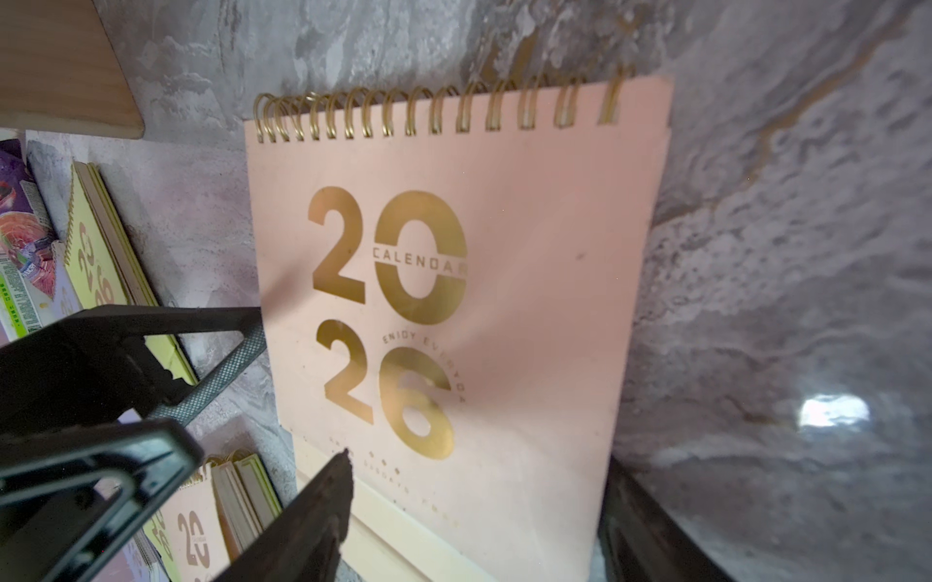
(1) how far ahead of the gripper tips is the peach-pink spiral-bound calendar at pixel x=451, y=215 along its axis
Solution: About 2.7 centimetres.
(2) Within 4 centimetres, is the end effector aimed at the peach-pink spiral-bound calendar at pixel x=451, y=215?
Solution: No.
